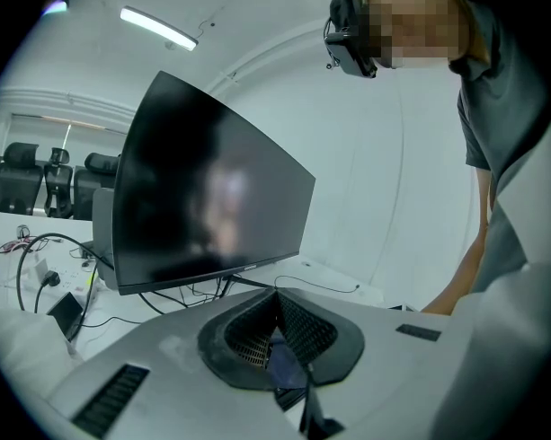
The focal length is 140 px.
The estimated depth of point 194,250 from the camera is 23 centimeters.
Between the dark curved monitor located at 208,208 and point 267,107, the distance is 182 centimeters.
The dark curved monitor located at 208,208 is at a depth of 24 centimeters.
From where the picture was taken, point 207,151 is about 21 centimeters away.
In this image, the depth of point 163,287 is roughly 19 centimeters.
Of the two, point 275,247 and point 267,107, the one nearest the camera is point 275,247.
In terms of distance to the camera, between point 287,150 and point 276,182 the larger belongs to point 287,150.
